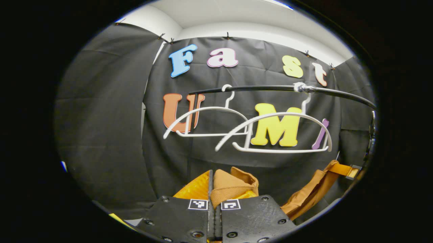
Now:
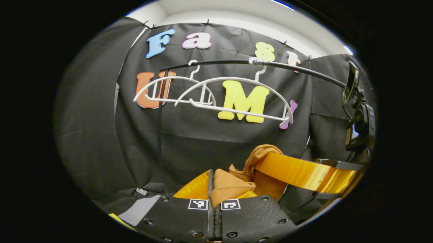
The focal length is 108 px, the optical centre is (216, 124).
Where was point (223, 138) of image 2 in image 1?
[256, 164]
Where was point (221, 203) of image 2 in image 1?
on the gripper
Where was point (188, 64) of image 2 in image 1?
[222, 90]
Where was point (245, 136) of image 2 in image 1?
[277, 161]
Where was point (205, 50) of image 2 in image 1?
[233, 68]
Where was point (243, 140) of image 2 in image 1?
[274, 165]
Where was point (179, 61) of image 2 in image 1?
[207, 81]
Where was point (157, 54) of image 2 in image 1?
[183, 73]
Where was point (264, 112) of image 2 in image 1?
[298, 135]
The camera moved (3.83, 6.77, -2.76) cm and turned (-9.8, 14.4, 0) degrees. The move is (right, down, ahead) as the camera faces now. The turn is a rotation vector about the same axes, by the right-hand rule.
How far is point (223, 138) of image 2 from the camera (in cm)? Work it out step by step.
Same point in image 1: (256, 164)
Lens distortion: too large to triangulate
Depth by eye ≈ 70.9 cm
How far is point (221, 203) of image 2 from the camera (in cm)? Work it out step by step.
Same point in image 1: it moves with the camera, so can't triangulate
Depth by eye ≈ 6.1 cm
